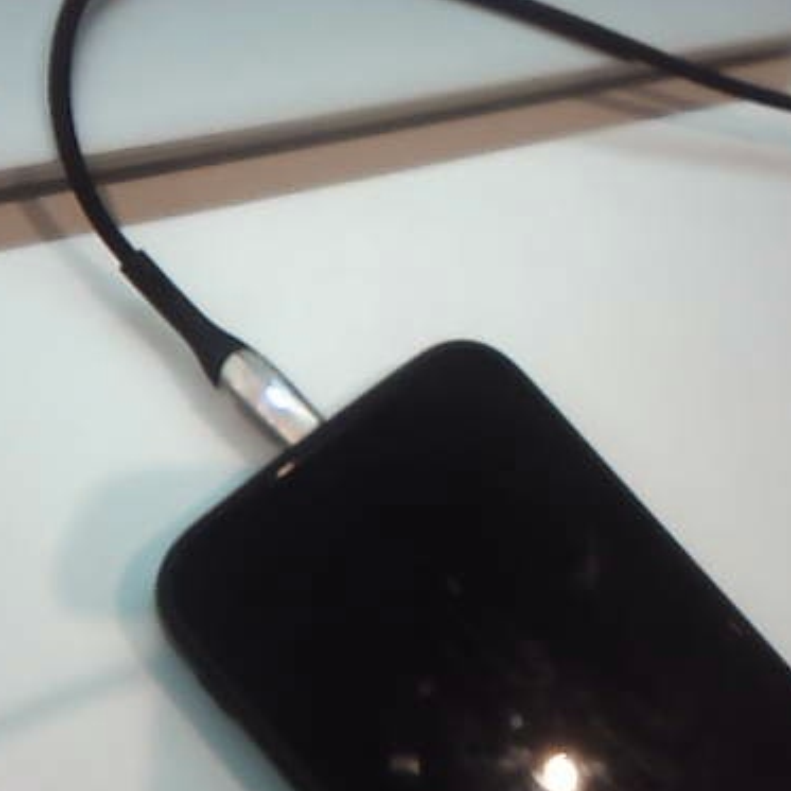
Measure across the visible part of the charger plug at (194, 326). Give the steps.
True span ≈ 4.3 cm
Endpoints: (124, 259), (306, 434)
Apparent span = √((306 − 124)² + (434 − 259)²) = 252 px
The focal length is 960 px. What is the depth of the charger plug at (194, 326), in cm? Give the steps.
Depth = focal length × true span / apparent span = 960 × 4.3 / 252 = 16.4 cm
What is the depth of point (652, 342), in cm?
20.0
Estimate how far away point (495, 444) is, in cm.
17.0
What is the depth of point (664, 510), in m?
0.189
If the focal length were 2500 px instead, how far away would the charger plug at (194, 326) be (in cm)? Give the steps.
Depth = focal length × true span / apparent span = 2500 × 4.3 / 252 = 42.7 cm
